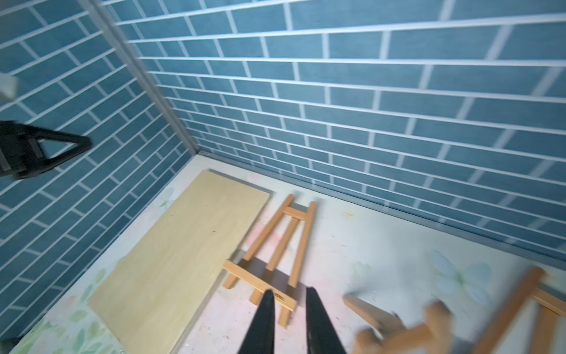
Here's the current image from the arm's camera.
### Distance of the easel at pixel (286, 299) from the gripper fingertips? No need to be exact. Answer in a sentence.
It's 36 centimetres.

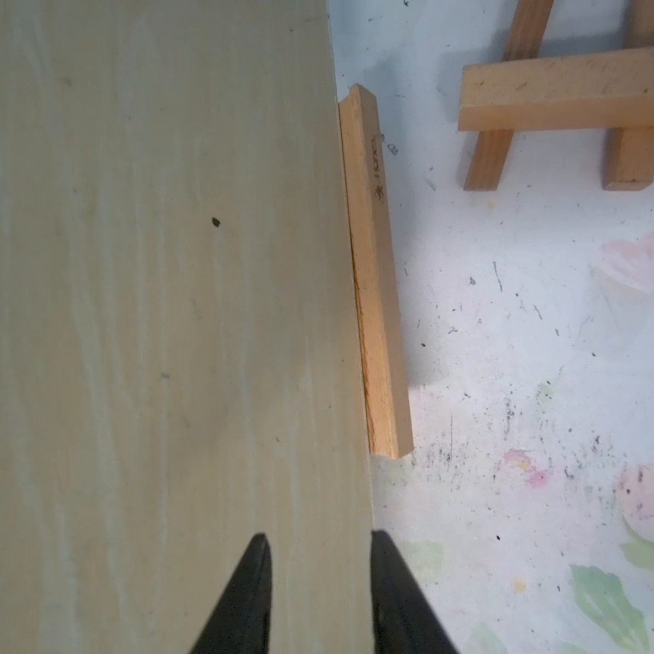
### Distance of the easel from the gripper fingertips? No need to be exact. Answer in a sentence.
It's 24 centimetres.

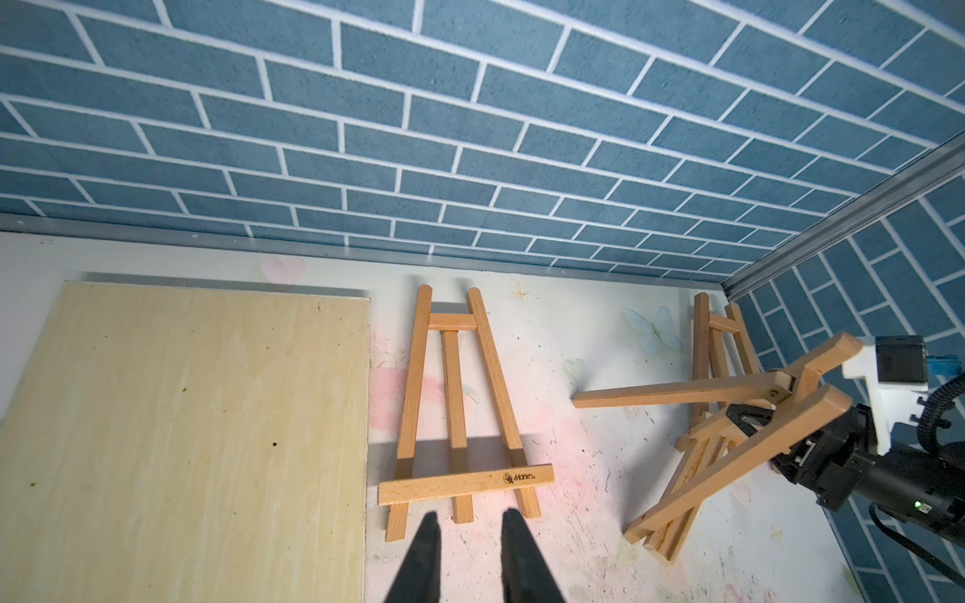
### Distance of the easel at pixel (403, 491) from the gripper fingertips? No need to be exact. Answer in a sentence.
It's 27 centimetres.

